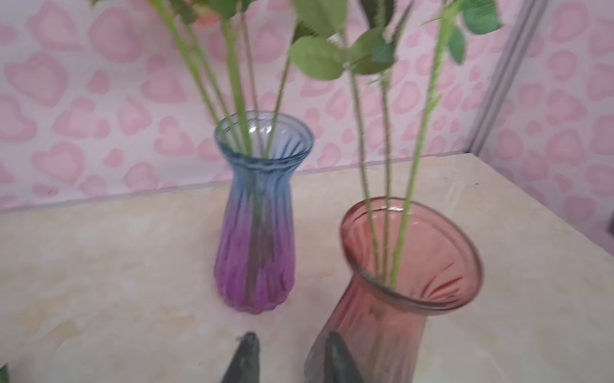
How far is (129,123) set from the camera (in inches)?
20.47

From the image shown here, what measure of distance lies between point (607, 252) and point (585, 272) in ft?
0.297

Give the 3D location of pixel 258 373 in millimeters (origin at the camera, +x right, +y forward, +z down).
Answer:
(-13, 88, 43)

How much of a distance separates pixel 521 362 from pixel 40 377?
1.780ft

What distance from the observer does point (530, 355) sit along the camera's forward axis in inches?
17.45

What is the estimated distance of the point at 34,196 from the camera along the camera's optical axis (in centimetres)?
52.2

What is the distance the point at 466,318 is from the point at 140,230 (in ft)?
1.584

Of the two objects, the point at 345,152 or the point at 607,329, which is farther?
the point at 345,152

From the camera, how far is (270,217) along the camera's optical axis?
0.357 metres

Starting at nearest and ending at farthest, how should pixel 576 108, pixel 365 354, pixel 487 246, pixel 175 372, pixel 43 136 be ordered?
1. pixel 365 354
2. pixel 175 372
3. pixel 43 136
4. pixel 487 246
5. pixel 576 108

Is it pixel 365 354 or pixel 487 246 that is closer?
pixel 365 354

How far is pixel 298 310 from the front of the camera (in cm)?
44.2

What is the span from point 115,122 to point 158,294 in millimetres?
270

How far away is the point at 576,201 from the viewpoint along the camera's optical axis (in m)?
0.704

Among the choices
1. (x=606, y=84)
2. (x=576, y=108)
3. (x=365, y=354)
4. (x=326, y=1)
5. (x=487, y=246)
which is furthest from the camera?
(x=576, y=108)

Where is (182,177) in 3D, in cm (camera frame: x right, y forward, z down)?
(-23.8, 61.2, -2.7)

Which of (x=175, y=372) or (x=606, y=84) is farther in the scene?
(x=606, y=84)

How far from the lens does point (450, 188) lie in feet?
2.328

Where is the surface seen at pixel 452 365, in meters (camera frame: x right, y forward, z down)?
(0.170, 0.419, 0.191)

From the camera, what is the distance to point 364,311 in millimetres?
254

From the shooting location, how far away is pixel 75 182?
0.537 m

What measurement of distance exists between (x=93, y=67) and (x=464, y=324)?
2.031ft

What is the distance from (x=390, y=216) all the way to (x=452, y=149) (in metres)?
0.674
